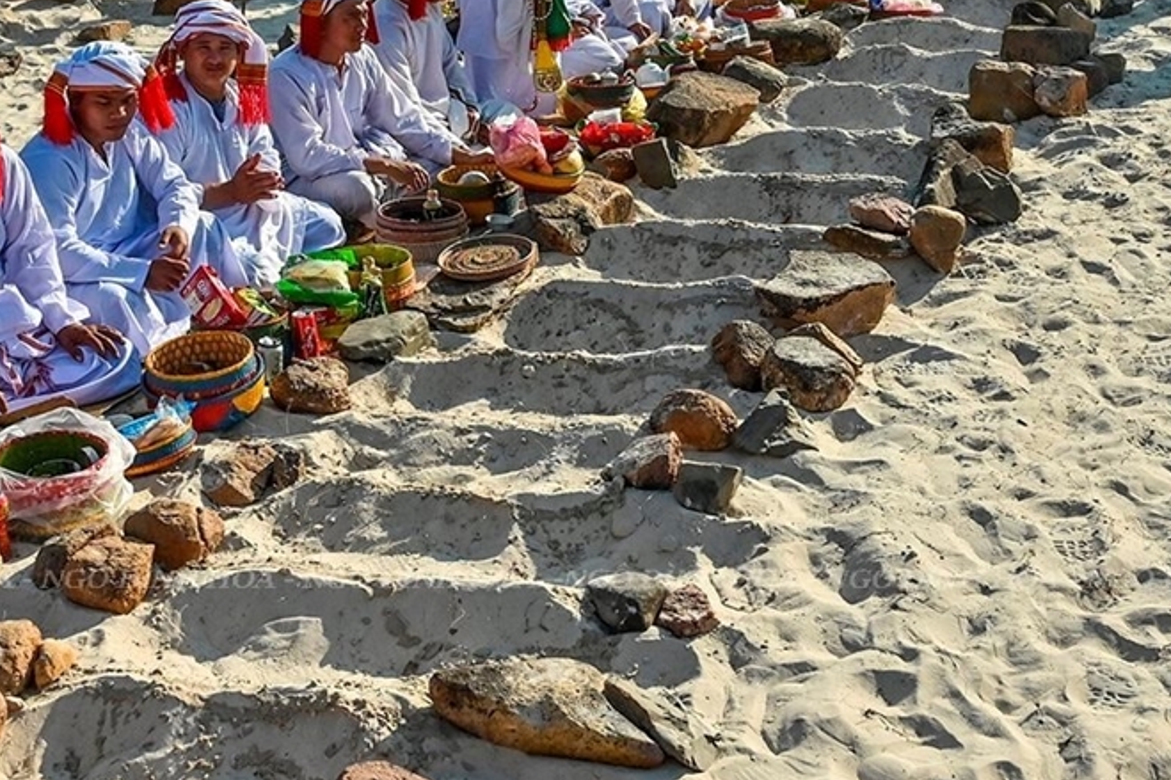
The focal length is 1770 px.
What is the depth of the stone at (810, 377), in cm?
513.3
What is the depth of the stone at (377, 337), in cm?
550.4
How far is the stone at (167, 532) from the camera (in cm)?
436.3
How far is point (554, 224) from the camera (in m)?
6.30
